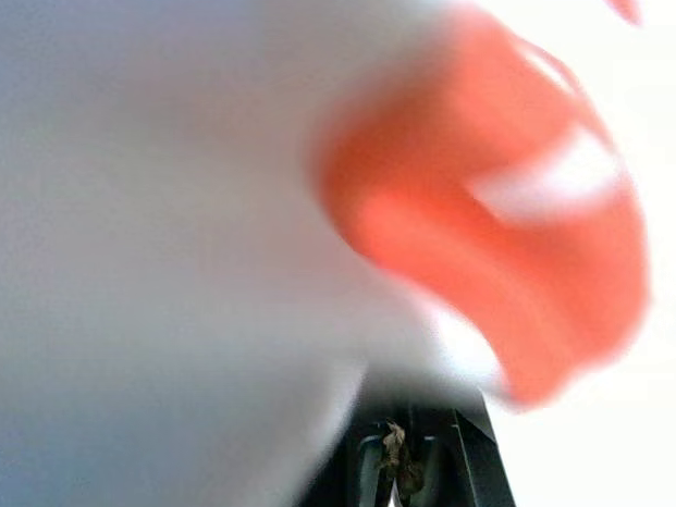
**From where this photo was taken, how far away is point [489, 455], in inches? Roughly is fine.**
3

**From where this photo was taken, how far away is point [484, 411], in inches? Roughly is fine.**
3

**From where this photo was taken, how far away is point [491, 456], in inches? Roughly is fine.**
3

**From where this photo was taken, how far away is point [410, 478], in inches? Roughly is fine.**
3

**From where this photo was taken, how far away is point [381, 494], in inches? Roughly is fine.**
3

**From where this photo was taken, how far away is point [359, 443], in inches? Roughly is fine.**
3

